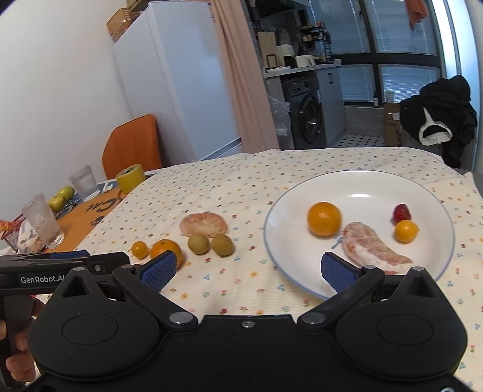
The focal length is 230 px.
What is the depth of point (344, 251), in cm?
21.8
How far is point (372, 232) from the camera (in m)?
0.21
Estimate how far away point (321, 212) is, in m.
0.23
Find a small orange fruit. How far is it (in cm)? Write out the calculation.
Pixel: (324, 218)
Opposite edges: (320, 235), (327, 202)
Size in the image = √((327 − 320)² + (235 − 202)²) = 34 px
Actual size ≈ 3.7 cm
Distance = focal length × actual size / size in the image = 230 × 3.7 / 34 = 25.0 cm
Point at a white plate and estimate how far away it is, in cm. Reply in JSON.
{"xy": [366, 196], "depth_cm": 26.7}
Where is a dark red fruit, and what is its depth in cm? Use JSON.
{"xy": [401, 213], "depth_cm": 21.1}
